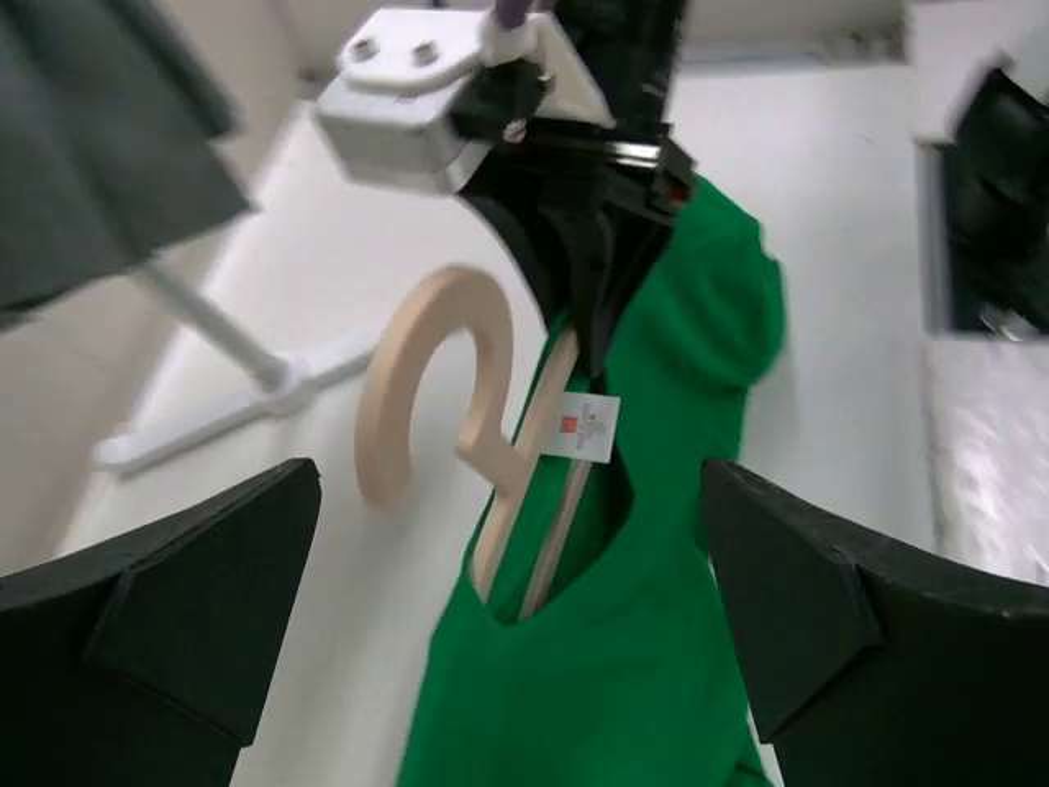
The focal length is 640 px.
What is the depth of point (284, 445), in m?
0.576
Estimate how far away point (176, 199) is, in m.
0.312
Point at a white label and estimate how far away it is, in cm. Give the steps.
Position in the image: (584, 430)
Edge pixels: (575, 459), (586, 393)
Span in pixels = √((586 − 575)² + (459 − 393)²) = 67 px
True span ≈ 3.1 cm
Depth = focal length × true span ÷ span in pixels = 640 × 3.1 ÷ 67 = 29.6 cm
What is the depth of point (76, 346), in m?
0.593
